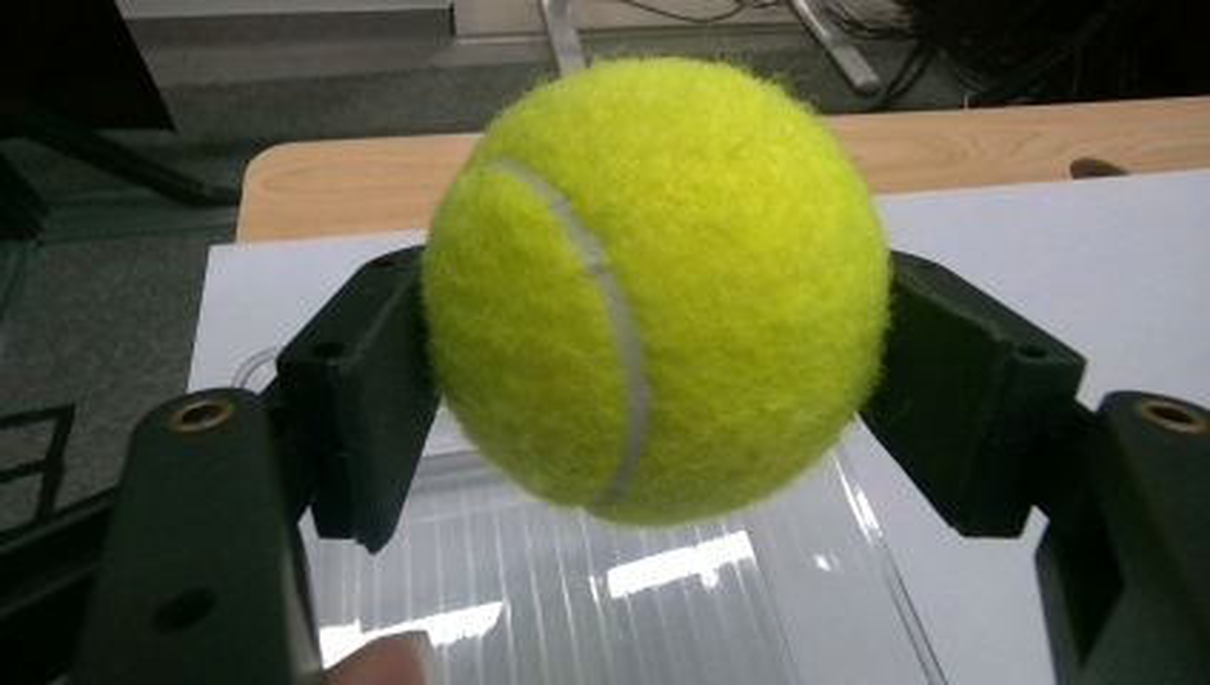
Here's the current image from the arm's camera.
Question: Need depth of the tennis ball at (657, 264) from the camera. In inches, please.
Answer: Estimated at 2.9in.

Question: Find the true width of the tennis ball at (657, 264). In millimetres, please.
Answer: Looks like 66mm.

